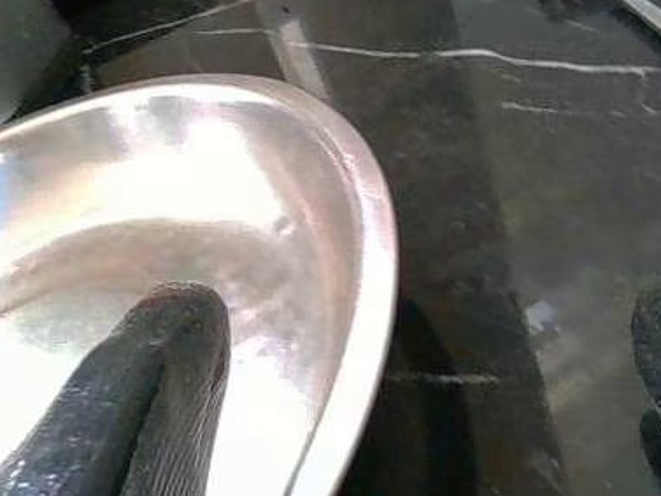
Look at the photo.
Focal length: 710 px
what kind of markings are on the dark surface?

it has thin, pale, marble-like veins running across it.

quick q: point (547, 102) under 9 cm from the cam?

nope

How far off is point (81, 63) from whoever took this picture? A rough figure will do.

35 cm

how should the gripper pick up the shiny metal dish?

pinch it gently by the rim and keep it level, since smooth metal can slip.

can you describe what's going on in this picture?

a shiny, silvery metal dish with a rounded rim sits on a dark, glossy surface. a black gripper finger reaches over the dish from the lower left, and another dark piece shows at the right edge. bright light is reflecting strongly off the metal.

If I'm looking through this camera, how far away is the black countertop near (539, 197)? A rough figure will do.

17 cm

